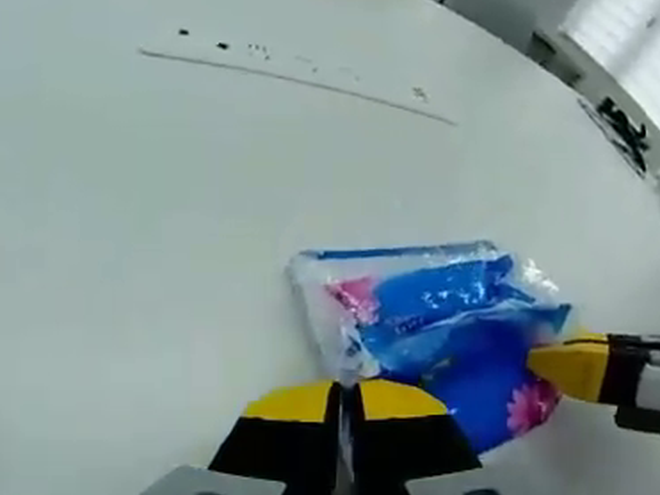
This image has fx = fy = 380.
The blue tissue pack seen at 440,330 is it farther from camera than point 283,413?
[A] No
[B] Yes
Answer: B
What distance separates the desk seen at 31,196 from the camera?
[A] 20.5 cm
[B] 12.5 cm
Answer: B
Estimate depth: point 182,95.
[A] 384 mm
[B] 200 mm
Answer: B
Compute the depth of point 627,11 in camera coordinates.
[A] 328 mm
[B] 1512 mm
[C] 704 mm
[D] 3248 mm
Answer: B
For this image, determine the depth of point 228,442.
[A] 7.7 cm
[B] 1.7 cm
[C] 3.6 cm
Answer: A
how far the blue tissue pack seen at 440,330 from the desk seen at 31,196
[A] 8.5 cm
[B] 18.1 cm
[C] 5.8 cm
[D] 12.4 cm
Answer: B
